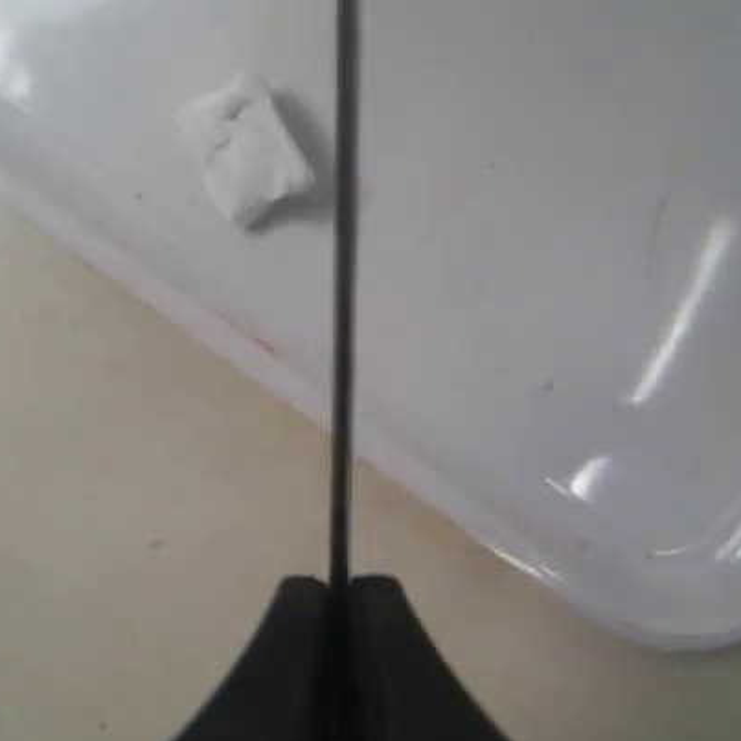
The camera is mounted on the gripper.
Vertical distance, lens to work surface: 20.7 cm.
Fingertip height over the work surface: 9.2 cm.
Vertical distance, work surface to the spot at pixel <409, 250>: 0.0 cm.
